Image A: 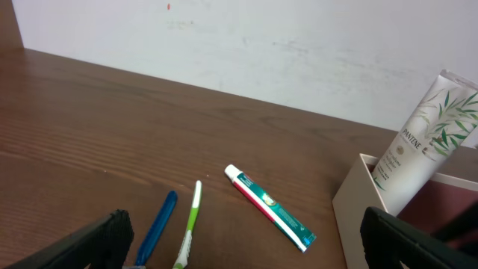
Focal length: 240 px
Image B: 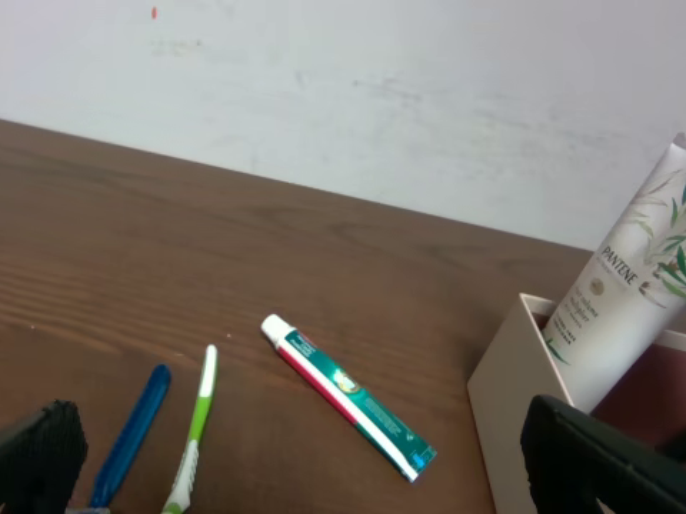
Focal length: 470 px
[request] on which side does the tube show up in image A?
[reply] right
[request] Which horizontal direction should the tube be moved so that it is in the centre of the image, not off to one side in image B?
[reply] left
